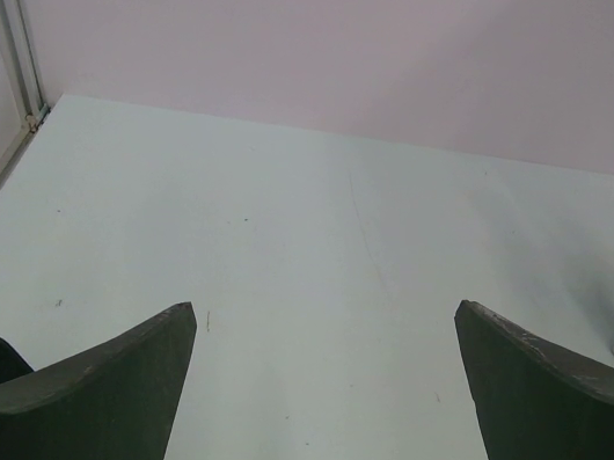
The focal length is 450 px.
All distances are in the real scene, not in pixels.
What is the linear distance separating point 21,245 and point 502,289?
0.554 meters

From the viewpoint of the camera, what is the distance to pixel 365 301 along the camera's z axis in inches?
19.98

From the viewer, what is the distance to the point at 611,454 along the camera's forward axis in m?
0.063

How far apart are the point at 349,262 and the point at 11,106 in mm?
511

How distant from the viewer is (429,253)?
23.11 inches

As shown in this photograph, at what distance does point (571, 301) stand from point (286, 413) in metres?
0.411

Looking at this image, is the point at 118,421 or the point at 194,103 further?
the point at 194,103

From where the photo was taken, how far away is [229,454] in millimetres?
364

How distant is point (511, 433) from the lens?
0.100 metres

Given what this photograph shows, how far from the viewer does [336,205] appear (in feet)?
2.035

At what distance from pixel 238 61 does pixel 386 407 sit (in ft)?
1.671

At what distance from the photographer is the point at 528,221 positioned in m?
0.682

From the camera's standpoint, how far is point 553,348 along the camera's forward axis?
0.094 metres

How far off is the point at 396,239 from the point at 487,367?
0.485 metres

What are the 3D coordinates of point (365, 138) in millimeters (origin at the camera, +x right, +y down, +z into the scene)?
(99, -153, 763)

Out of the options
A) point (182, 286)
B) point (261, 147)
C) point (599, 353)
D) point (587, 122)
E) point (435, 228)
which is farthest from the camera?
point (587, 122)

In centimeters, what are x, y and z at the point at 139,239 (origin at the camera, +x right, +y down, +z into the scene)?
(-18.5, 1.1, 51.1)

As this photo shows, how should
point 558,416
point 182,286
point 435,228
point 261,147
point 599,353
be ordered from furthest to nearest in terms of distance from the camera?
1. point 261,147
2. point 435,228
3. point 599,353
4. point 182,286
5. point 558,416

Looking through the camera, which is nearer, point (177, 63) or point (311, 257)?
point (311, 257)

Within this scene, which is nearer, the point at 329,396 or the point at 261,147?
the point at 329,396

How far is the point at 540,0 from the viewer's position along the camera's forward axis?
62.3cm

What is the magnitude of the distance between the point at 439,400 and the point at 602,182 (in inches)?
24.88

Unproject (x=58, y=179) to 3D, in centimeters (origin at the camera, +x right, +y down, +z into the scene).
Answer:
(-29.6, -6.0, 55.5)
